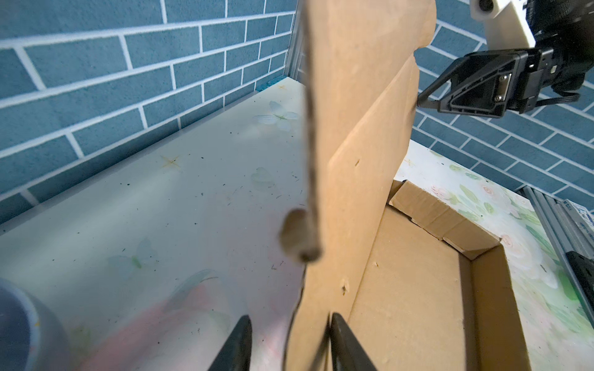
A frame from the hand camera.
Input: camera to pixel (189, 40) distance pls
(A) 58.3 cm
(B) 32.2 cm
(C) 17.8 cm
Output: (B)
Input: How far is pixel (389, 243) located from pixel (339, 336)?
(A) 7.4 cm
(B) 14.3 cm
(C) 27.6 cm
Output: (C)
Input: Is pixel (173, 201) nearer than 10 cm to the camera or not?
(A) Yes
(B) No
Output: (B)
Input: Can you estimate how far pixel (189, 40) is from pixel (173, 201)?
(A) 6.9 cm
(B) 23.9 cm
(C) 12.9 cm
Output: (B)
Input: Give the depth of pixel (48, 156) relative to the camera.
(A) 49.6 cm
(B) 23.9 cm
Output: (B)
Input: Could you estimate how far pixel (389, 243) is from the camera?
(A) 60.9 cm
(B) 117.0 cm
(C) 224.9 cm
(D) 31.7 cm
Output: (D)
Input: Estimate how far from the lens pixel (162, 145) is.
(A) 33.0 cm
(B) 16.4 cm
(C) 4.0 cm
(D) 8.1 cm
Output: (A)
